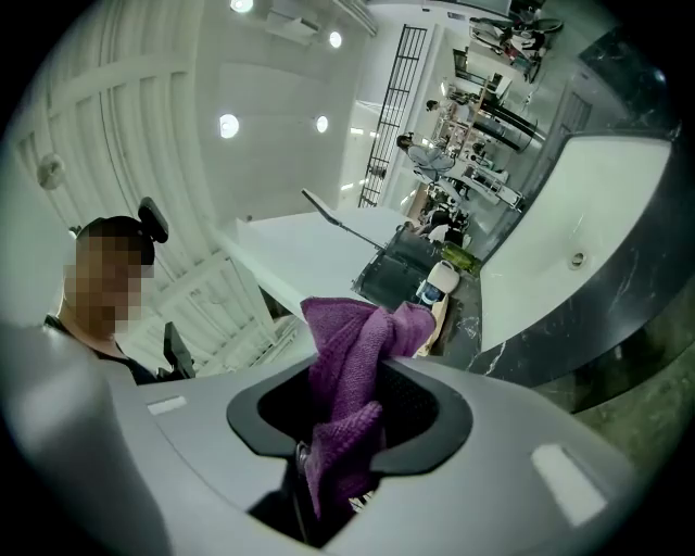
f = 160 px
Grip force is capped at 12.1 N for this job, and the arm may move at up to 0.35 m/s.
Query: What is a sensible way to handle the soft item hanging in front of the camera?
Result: Grip it firmly, avoid snagging it
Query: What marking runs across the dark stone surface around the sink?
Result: Thin white veins, like marble
Query: how far away is the spot at (353,357) from the camera in this shot
Report lengths in centimetres. Just the number.
Result: 8.7
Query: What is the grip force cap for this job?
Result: The grip force is capped at 12.1 N.
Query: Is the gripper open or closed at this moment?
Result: Closed
Query: camera to the point at (475,302) distance pls
Report lengths in centimetres. Just the number.
Result: 35.3
